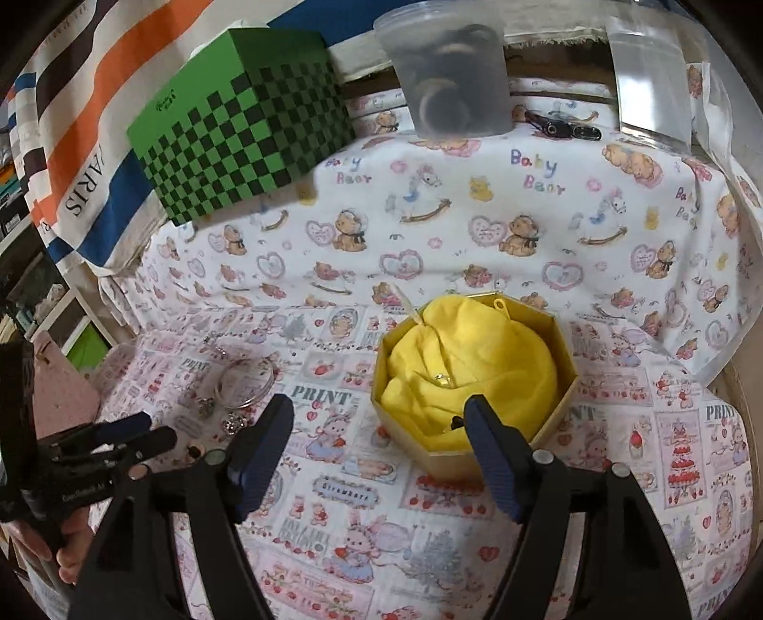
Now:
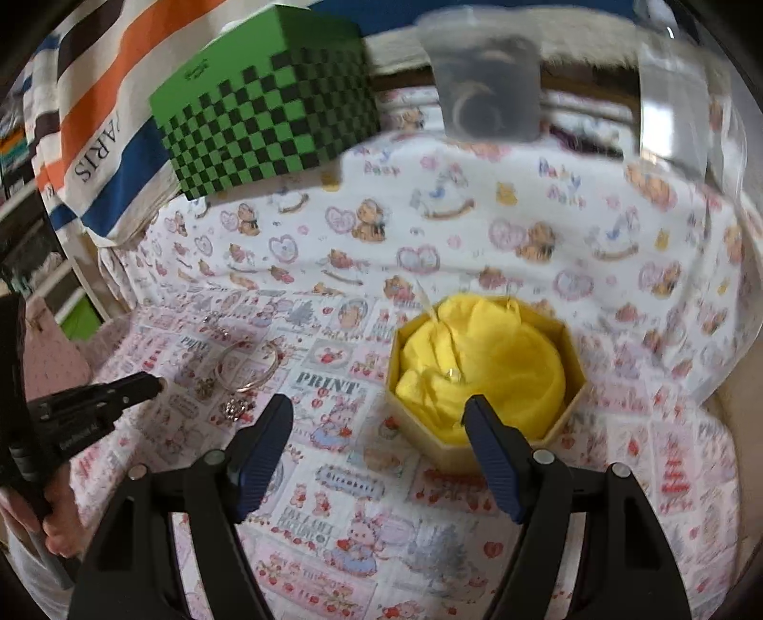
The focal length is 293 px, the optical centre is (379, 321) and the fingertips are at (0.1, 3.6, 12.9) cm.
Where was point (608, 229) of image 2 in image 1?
[591, 213]
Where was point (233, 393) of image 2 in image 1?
[233, 411]
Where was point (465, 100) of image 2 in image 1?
[430, 98]
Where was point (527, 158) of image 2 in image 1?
[499, 149]
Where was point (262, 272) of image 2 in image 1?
[254, 289]
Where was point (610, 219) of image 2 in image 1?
[593, 203]
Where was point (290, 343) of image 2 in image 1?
[285, 358]
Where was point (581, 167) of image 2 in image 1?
[555, 153]
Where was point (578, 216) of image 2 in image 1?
[558, 203]
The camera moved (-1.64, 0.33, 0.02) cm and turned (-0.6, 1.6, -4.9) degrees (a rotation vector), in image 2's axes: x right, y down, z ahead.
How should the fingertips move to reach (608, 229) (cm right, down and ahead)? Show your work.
Match in image 1: (591, 213)
Lens distortion: too large to triangulate
Depth by eye ≈ 14.7 cm
Right of the camera ≈ 15.6 cm
Down from the camera ≈ -6.3 cm
From the fingertips = (right, down, depth) − fingertips = (15.6, -6.3, 14.7) − (0.1, 3.6, 12.9) = (15.5, -9.9, 1.8) cm
Between the fingers? no
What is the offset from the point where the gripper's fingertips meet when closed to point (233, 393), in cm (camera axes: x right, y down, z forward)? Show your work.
Match in image 1: (233, 411)
Lens distortion: too large to triangulate
Depth by eye ≈ 22.3 cm
Right of the camera ≈ -12.5 cm
Down from the camera ≈ 6.1 cm
From the fingertips = (right, down, depth) − fingertips = (-12.5, 6.1, 22.3) − (0.1, 3.6, 12.9) = (-12.6, 2.5, 9.4) cm
Between the fingers? no
